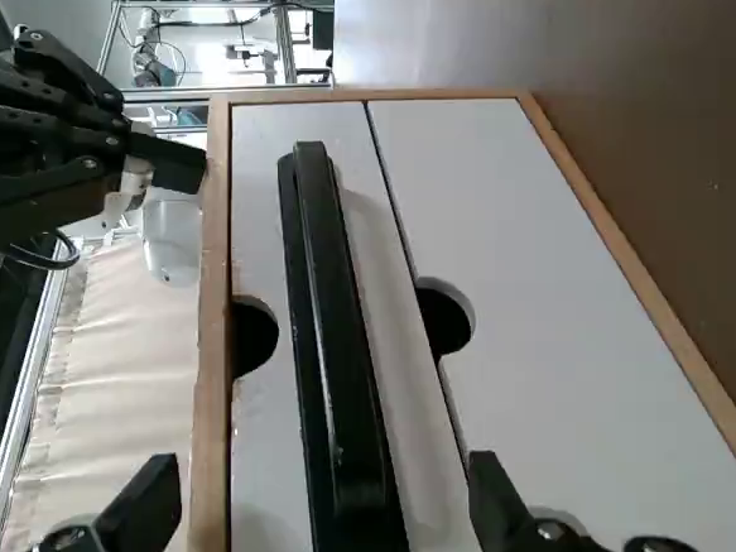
Q1. Tell me the distance from the viewpoint to the spot at pixel (612, 475). In cm, please. Just the number.
A1. 17

Q2. How far off is the straight black handle located at (338, 358) from whoever took this picture (cm)? Just the number.
A2. 16

Q3. Can you tell how far the drawer located at (317, 306) is from the camera (cm)? Just the number.
A3. 17

Q4. For this image, determine the depth of the spot at pixel (38, 124). In cm, please. Just the number.
A4. 21

Q5. So how far is the spot at pixel (398, 397) from the straight black handle located at (338, 358) (cm)? Just the number.
A5. 4

Q6. How far back from the lens is the spot at pixel (433, 162) (cm)? Just the number.
A6. 27

